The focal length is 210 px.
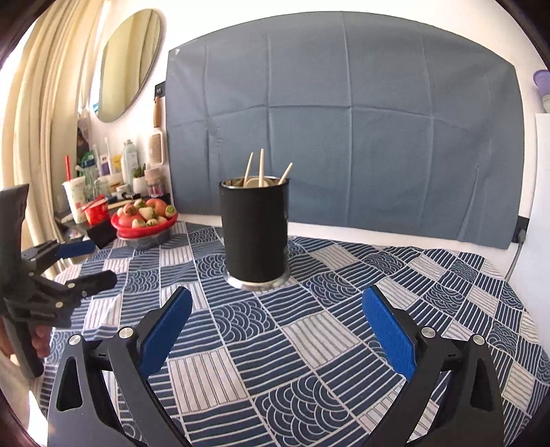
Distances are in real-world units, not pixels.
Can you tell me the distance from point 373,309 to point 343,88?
49.8 centimetres

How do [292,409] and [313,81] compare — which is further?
[313,81]

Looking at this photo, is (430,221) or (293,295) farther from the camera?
(430,221)

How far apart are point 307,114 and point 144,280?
0.508 metres

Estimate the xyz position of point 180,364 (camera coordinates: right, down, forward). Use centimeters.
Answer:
(-10.8, 15.5, 18.9)

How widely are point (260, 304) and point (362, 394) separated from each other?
19.2cm

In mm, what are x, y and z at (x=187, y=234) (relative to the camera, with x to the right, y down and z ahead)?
(-227, 14, 525)

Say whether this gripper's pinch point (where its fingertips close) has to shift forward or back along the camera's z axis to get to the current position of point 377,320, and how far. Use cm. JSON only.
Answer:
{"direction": "back", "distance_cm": 4.0}

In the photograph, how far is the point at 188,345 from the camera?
21.8 cm

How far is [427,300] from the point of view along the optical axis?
270mm

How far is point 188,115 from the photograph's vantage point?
0.556 metres

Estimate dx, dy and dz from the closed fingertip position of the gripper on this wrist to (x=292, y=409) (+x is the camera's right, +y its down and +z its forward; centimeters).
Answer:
(1.7, 13.6, 1.7)

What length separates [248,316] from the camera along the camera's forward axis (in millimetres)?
272

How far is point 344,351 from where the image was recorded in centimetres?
21.1

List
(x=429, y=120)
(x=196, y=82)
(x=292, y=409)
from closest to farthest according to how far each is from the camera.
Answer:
1. (x=292, y=409)
2. (x=429, y=120)
3. (x=196, y=82)

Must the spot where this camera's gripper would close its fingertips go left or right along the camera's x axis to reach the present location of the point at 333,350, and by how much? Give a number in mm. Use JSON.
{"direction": "right", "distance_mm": 68}

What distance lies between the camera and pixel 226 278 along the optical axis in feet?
1.154

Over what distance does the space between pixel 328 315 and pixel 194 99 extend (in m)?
0.664

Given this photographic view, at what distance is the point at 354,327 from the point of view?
0.801 ft

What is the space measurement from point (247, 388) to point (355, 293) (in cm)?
22.0

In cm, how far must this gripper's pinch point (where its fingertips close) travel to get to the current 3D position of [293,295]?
19.9

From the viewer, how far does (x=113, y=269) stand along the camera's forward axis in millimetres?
356

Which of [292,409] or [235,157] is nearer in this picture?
[292,409]

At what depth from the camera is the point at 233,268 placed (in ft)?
1.098

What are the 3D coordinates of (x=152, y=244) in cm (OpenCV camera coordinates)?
(-28.7, 3.7, 44.1)

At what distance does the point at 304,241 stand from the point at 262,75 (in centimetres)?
44.2

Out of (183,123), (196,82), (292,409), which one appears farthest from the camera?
(183,123)
